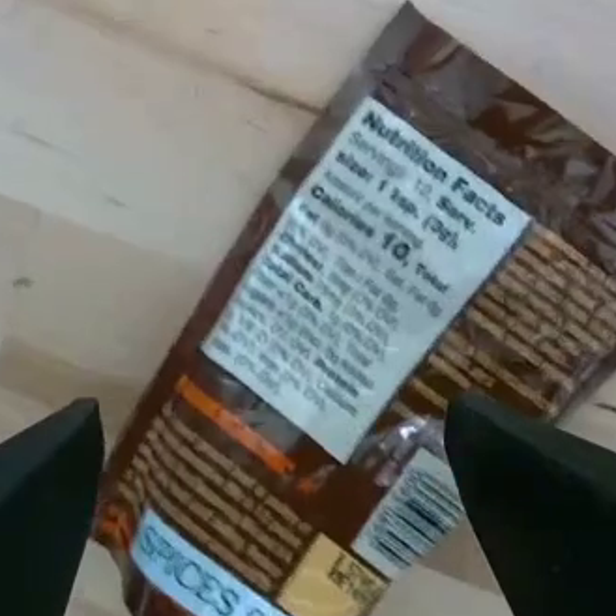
<question>What is the full left/right, up/down, forward/back move of the jaws toward the brown spice packet @ column 384, row 293?</question>
<answer>right 2.1 cm; up 1.9 cm; forward 2.2 cm</answer>
